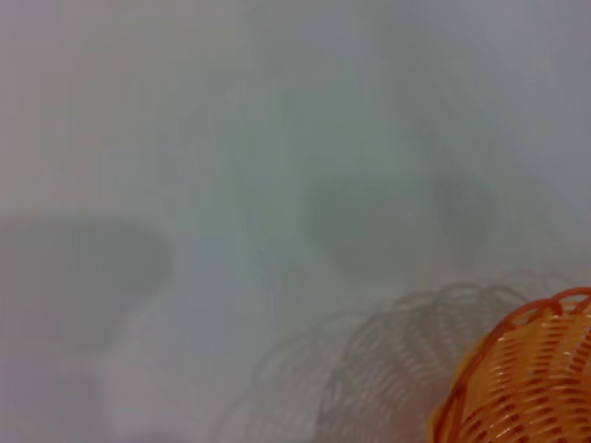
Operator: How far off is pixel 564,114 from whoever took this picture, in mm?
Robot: 374 millimeters
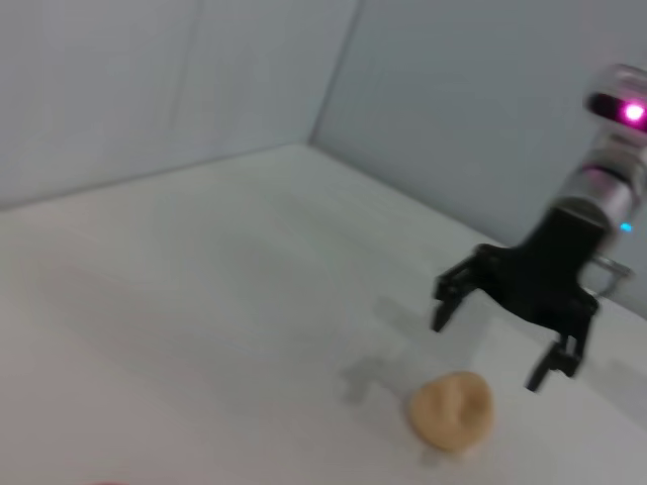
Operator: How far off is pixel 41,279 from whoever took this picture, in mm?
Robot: 455 millimeters
